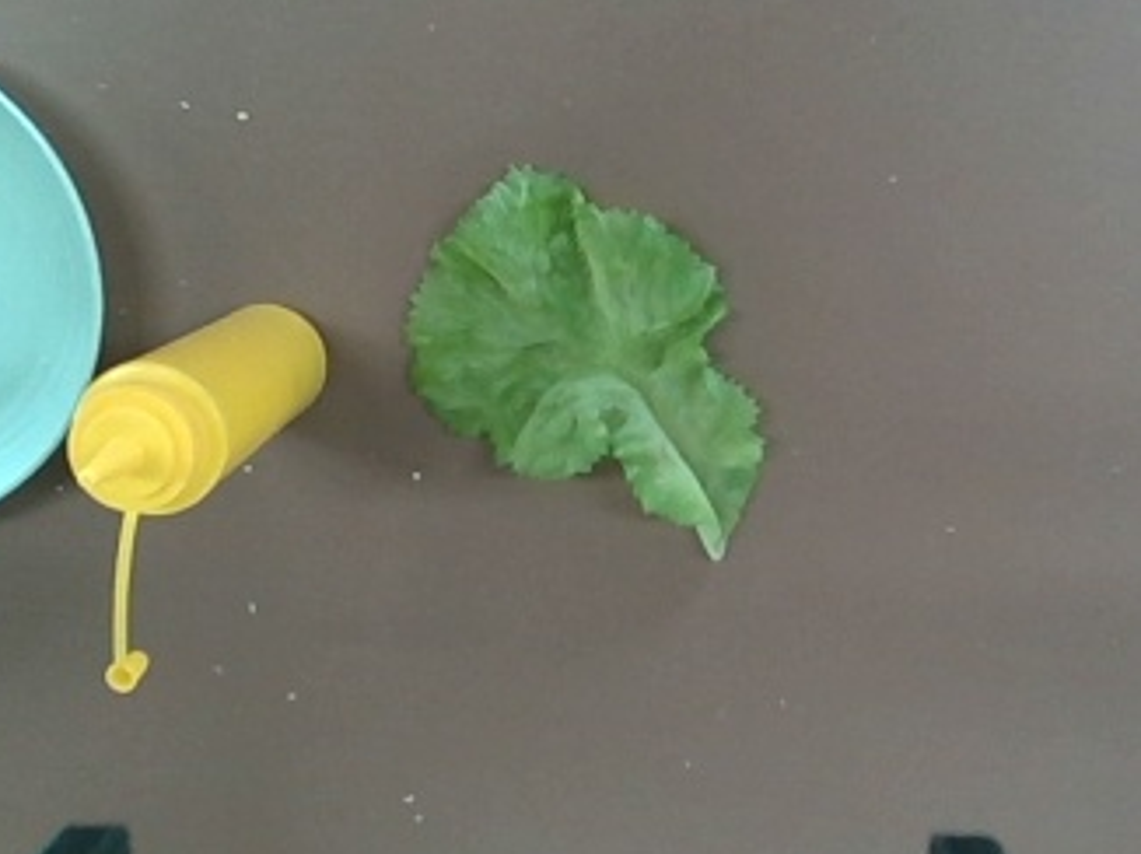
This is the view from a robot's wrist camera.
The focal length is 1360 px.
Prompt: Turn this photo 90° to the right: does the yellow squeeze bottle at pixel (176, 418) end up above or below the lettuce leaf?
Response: Above.

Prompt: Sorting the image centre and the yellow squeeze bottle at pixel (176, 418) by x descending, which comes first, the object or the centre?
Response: The centre.

